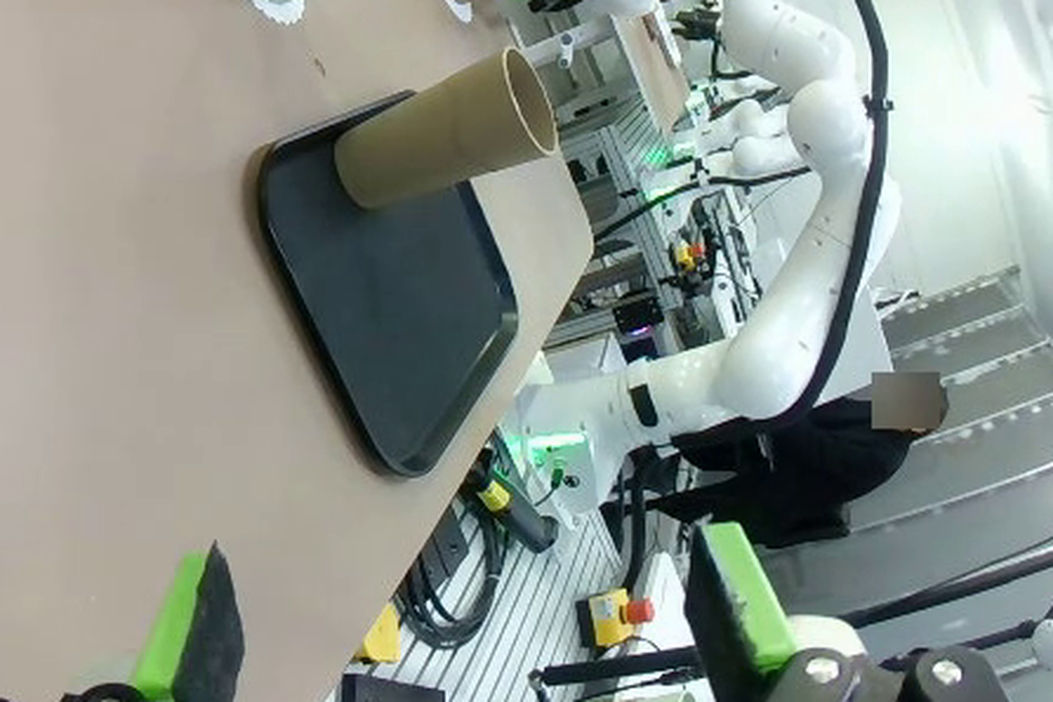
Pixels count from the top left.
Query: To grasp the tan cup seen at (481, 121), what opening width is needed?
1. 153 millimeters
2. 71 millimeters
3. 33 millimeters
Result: 2
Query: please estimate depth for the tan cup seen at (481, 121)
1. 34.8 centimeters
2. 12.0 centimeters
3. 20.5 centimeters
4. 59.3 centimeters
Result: 4
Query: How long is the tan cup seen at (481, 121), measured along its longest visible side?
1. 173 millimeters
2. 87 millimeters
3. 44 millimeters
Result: 1
